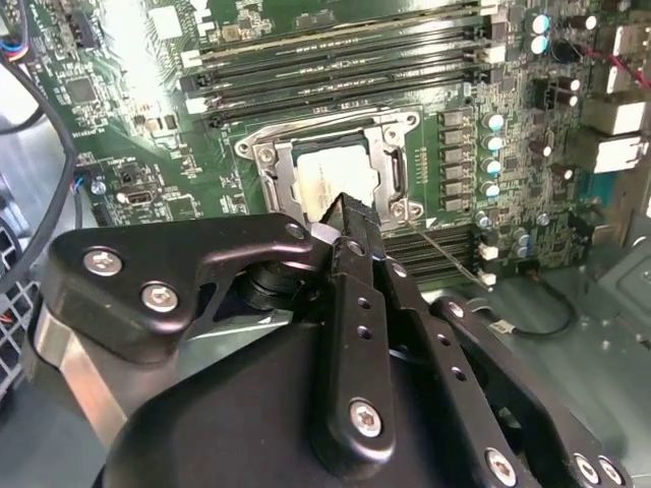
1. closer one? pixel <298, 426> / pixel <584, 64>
pixel <298, 426>
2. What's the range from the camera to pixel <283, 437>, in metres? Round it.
approx. 0.06 m
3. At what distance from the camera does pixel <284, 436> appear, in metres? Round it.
approx. 0.06 m
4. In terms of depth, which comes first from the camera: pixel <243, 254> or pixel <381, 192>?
pixel <243, 254>
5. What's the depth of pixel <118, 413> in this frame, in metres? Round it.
approx. 0.06 m
